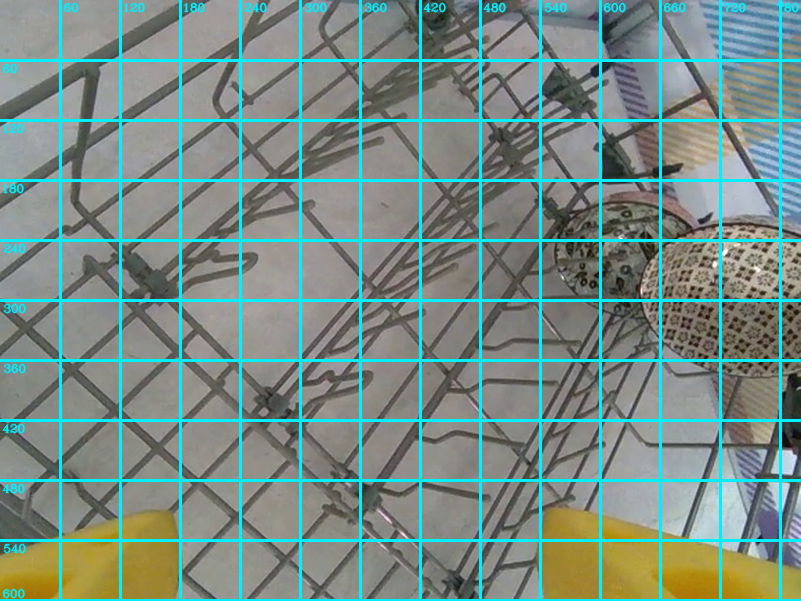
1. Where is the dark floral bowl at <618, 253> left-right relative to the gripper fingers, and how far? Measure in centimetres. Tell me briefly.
About 21.3 centimetres to the right.
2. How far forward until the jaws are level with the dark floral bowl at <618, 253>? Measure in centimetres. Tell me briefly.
35.1 centimetres from the fingertips.
